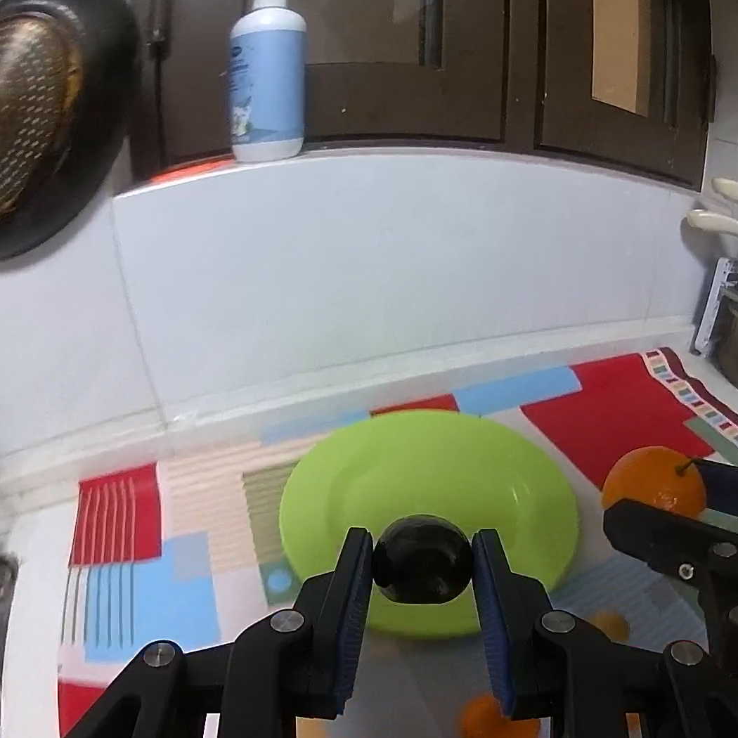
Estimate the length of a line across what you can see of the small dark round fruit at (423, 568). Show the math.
Real size ≈ 2.5 cm
Endpoints: (423, 515), (423, 603)
Apparent size = 603 - 515 = 88 px
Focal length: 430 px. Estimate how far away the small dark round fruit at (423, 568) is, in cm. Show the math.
Depth = focal length · real size / apparent size = 430 · 2.5 / 88 = 12.2 cm
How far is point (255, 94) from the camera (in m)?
0.227
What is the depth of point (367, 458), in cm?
36.0
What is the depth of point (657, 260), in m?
0.474
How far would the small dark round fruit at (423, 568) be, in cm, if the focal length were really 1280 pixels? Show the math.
Depth = focal length · real size / apparent size = 1280 · 2.5 / 88 = 36.4 cm
